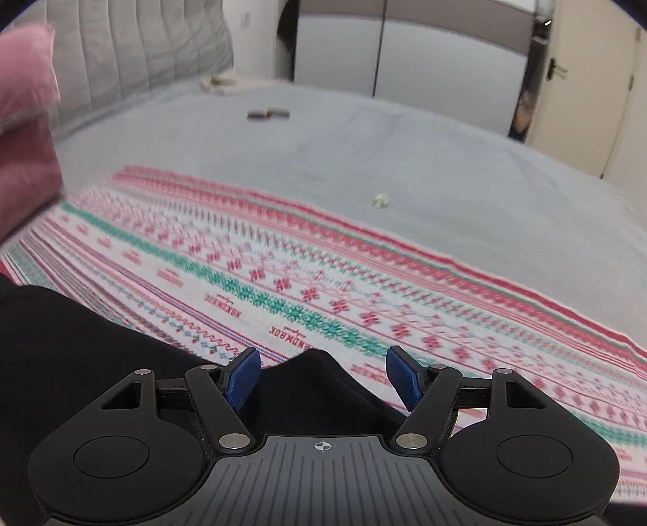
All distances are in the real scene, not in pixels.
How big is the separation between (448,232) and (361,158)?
0.765 feet

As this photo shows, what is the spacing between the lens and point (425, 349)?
229 millimetres

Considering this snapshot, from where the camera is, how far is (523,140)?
4.461 feet

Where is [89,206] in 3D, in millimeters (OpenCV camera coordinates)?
(-360, -113, 347)

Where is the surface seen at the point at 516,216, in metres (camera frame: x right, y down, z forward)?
(0.310, -0.104, 0.416)

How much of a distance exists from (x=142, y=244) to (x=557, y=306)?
0.482 m

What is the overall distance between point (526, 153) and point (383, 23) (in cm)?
123.2

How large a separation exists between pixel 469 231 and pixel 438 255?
8.5 cm

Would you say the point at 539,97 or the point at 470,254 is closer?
the point at 470,254

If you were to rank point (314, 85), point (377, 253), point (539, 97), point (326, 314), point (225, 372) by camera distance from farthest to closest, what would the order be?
point (314, 85) > point (539, 97) > point (377, 253) > point (326, 314) > point (225, 372)

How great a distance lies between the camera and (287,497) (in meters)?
0.042

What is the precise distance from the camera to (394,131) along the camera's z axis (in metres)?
0.664

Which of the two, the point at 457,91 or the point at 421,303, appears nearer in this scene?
the point at 421,303

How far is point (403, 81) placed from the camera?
1452mm

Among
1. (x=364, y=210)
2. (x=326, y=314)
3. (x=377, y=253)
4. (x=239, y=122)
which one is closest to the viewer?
(x=326, y=314)

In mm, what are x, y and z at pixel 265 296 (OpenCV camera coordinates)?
(-52, 14, 253)

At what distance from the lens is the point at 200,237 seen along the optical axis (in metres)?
0.306

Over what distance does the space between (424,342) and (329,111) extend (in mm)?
758

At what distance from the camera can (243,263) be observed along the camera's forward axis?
282 millimetres

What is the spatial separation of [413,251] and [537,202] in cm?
38.0

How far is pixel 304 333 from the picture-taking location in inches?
9.06

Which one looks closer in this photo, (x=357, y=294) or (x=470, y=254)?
(x=357, y=294)

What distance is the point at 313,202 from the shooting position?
1.223 ft
